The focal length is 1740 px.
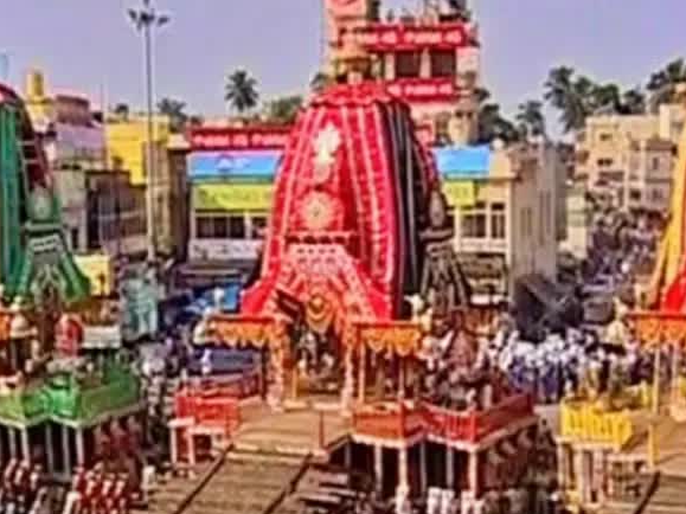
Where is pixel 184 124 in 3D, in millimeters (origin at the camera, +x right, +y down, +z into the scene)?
(-6233, -5187, 68517)

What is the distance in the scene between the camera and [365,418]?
22795 millimetres

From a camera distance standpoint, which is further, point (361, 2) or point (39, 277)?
point (361, 2)

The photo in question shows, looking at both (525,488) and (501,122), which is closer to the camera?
(525,488)

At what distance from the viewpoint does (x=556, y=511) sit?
77.0 feet

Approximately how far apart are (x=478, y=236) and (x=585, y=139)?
92.1ft

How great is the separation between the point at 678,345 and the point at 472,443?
293 cm

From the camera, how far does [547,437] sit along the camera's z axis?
25.6 meters

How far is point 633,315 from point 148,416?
29.3ft

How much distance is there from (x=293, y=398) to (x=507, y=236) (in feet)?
71.8

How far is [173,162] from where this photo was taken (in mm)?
54493

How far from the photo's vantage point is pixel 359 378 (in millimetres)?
24120

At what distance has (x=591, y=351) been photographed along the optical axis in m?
35.2

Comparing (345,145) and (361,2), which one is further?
(361,2)

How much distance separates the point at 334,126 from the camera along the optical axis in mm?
24412

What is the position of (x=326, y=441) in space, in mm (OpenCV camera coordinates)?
(-213, 2371, 22472)

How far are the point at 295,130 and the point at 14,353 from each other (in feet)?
18.8

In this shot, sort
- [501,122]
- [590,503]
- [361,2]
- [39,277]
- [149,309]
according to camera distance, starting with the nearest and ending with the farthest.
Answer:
[590,503], [39,277], [149,309], [361,2], [501,122]

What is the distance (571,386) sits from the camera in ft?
98.2

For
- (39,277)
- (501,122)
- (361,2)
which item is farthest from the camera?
(501,122)

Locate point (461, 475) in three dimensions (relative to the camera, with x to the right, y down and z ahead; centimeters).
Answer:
(157, 289, 2306)

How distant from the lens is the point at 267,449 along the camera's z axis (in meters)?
22.4

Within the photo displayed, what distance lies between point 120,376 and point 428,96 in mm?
31190
